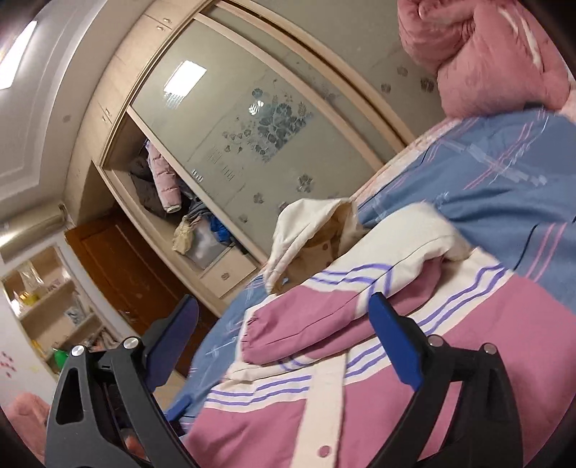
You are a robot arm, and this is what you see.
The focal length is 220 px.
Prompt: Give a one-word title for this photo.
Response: Bedroom

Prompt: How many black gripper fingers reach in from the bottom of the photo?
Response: Two black gripper fingers reach in from the bottom.

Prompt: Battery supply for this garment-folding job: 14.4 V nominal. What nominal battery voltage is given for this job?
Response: The nominal battery voltage is 14.4 V.

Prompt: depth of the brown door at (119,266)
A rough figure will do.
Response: about 177 centimeters

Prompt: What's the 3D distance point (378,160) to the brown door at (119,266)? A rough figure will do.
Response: about 237 centimeters

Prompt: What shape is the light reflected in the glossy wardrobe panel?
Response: The reflected light is roughly rectangular.

